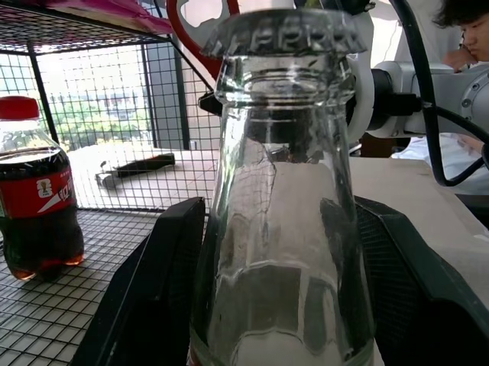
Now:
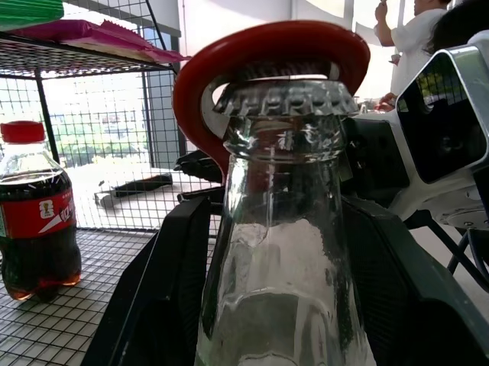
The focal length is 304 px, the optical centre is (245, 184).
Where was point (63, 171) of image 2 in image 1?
[60, 150]
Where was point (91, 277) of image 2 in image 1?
[94, 257]
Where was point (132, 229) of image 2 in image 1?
[135, 209]
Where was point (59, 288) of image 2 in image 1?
[63, 268]
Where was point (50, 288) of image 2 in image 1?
[52, 268]
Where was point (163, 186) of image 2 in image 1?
[165, 166]
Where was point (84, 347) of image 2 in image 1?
[87, 325]
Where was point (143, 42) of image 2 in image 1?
[137, 7]
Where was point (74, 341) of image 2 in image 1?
[78, 319]
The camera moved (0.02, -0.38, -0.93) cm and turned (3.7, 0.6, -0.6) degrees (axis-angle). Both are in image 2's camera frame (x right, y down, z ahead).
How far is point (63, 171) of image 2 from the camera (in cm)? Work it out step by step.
Same point in image 1: (60, 150)
Lens distortion: small
Corrected for the turn = (60, 150) rotated by (-3.7, -0.6, 0.6) degrees = (57, 168)
Parallax in x = 57 - 63 = -6 px, too small to triangulate
Estimated depth: about 27.6 cm
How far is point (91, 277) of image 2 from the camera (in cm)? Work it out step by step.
Same point in image 1: (94, 257)
Lens distortion: small
Corrected for the turn = (94, 257) rotated by (-3.7, -0.6, 0.6) degrees = (86, 277)
Parallax in x = 86 - 91 = -5 px, too small to triangulate
Estimated depth: about 31.1 cm
